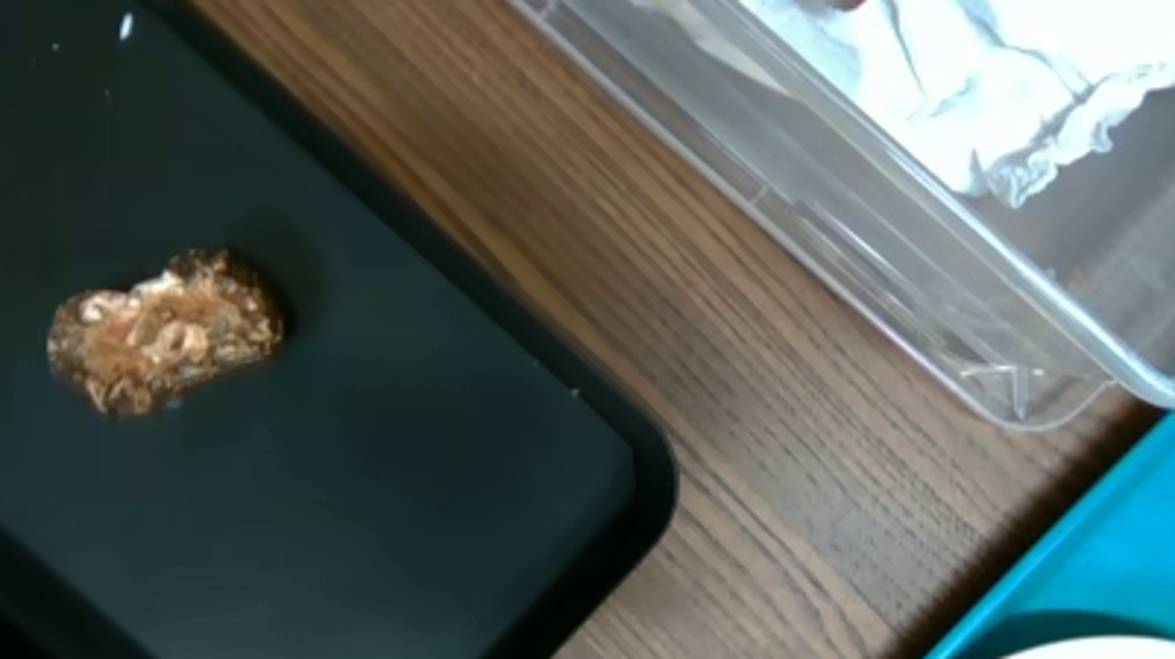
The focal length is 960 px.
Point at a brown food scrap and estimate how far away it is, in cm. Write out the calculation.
Location: (156, 338)
Opposite edges: (60, 377), (263, 286)
Size in the image = sqrt((263 - 60)^2 + (377 - 286)^2) = 222 px
Actual size: about 6.6 cm
Depth = focal length * actual size / size in the image = 960 * 6.6 / 222 = 28.5 cm
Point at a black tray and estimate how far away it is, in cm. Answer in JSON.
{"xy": [273, 572], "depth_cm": 29.6}
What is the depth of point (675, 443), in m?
0.301
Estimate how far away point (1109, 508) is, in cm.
30.1
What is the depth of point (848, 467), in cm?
30.3
